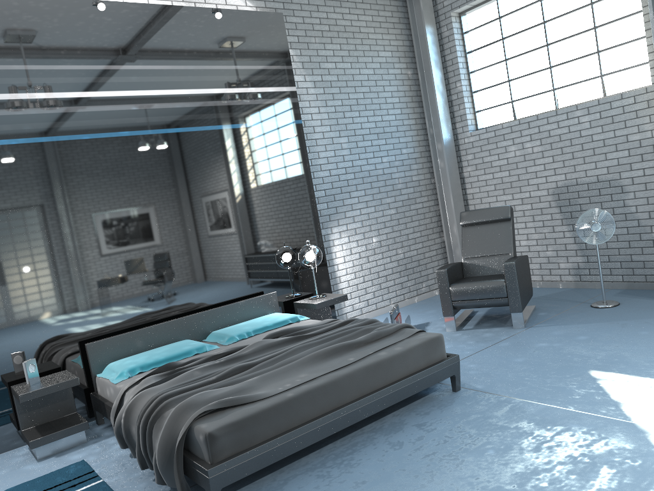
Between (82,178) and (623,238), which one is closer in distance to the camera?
(82,178)

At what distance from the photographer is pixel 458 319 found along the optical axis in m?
5.84

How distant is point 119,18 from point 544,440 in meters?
4.68

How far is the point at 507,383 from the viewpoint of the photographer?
3.92 meters

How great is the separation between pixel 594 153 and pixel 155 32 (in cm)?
457

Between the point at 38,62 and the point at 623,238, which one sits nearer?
the point at 38,62

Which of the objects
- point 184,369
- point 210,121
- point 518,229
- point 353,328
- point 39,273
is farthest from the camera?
point 518,229

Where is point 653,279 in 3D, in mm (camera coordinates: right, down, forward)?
(3312, 346, 5741)

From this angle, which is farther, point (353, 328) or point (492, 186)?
point (492, 186)

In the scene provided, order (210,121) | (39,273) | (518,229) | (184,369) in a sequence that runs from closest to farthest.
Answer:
(184,369), (39,273), (210,121), (518,229)

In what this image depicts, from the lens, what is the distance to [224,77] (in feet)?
18.3

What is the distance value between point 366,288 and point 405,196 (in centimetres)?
132

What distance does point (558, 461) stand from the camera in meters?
2.80

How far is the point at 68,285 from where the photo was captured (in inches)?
183

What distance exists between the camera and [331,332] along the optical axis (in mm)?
4205

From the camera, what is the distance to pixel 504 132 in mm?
6793

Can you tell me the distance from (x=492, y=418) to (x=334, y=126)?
159 inches

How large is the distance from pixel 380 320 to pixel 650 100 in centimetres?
354

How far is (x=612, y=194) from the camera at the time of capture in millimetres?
5906

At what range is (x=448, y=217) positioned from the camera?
293 inches

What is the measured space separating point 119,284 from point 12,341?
0.91 meters

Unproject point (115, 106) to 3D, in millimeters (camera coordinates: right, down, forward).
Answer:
(-1837, -1209, 4930)

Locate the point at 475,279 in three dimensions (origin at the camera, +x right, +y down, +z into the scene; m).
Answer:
(1.44, 0.33, 5.48)
